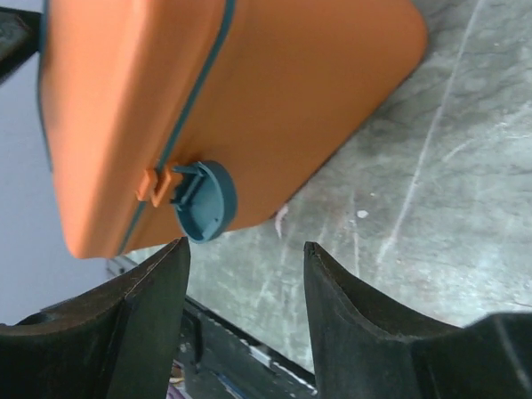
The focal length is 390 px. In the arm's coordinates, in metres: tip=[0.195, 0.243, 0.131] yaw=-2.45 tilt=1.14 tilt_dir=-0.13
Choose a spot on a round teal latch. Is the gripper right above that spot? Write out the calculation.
Round teal latch: at (204, 201)
Going straight down, the gripper lands at: (426, 216)
Gap right in the picture ≈ -0.055 m
Gap up in the picture ≈ 0.010 m
Picture right, in the arm's axes = (cos(yaw), sin(yaw)) = (cos(-2.45), sin(-2.45)) = (-0.770, -0.638)
Picture up, in the arm's axes = (-sin(yaw), cos(yaw)) = (0.638, -0.770)
Move = gap right × picture right + gap up × picture up = -0.055 × (-0.770, -0.638) + 0.010 × (0.638, -0.770) = (0.049, 0.027) m
Target = tip + move = (0.195, 0.243) + (0.049, 0.027) = (0.244, 0.270) m
Length of the move = √(0.049² + 0.027²) = 0.056 m
Lined up (within 0.02 m)? 0.056 ≥ 0.02, so no
